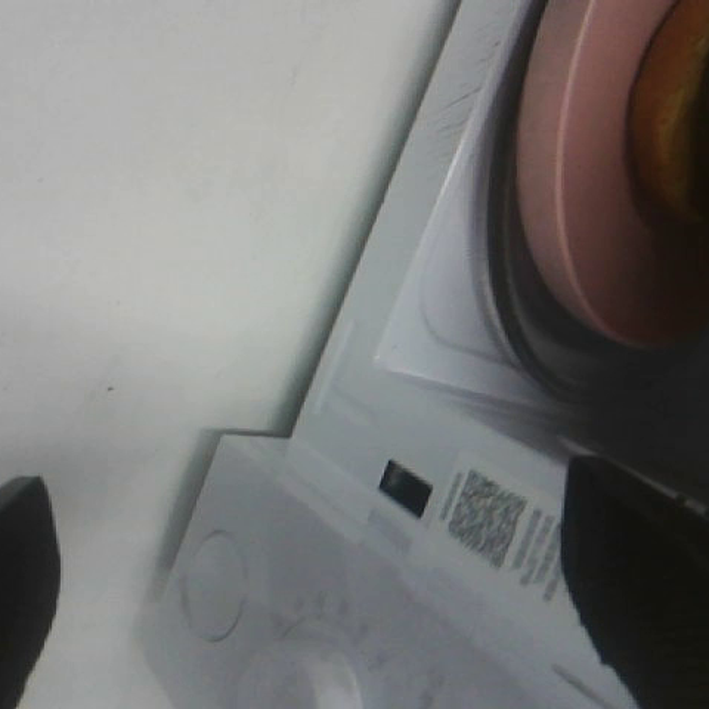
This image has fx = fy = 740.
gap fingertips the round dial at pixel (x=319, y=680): 113 millimeters
